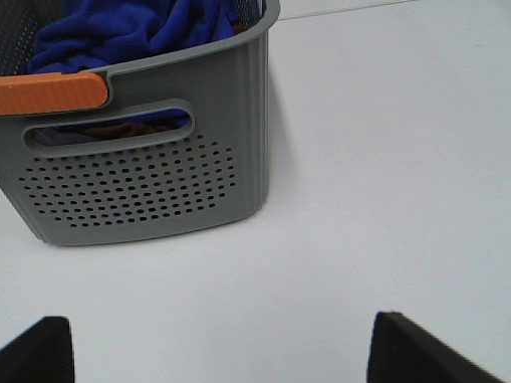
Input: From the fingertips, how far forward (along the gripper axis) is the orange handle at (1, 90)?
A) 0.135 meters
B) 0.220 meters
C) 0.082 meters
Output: B
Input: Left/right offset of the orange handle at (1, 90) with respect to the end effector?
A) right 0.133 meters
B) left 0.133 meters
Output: B
